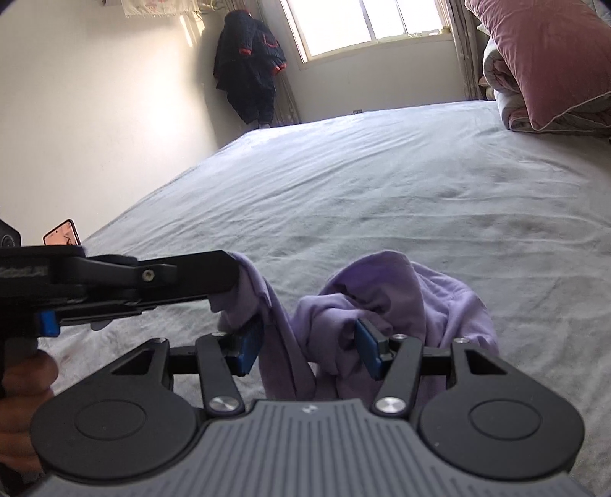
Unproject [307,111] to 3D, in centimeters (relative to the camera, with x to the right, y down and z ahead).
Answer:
(-0.1, -138.5, 251.1)

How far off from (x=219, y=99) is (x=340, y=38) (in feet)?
4.114

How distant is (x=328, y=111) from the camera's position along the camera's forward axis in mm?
2422

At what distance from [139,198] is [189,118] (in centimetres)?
82.3

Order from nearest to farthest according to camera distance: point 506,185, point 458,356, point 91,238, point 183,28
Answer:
1. point 458,356
2. point 506,185
3. point 91,238
4. point 183,28

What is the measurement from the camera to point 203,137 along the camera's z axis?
85.40 inches

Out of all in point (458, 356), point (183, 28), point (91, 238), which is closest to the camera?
point (458, 356)

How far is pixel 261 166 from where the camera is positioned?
91.7 cm

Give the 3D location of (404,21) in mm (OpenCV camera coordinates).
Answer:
(837, -2001, 1724)

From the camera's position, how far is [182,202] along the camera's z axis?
0.863 metres

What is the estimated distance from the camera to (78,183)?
52.13 inches

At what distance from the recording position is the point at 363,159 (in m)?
0.671

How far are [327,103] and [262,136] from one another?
1177 millimetres

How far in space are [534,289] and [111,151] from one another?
2.148 metres

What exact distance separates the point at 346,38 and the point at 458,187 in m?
2.436

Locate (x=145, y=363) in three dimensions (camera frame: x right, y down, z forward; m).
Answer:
(-0.050, 0.034, 0.073)

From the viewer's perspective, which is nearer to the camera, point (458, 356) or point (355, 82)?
point (458, 356)

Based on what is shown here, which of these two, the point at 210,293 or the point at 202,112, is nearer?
the point at 210,293

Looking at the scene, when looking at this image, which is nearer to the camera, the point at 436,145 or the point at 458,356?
the point at 458,356

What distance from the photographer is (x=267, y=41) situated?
79.10 inches

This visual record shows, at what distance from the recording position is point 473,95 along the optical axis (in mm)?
1616

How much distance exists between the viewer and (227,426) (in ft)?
0.161

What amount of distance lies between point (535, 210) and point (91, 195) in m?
2.067
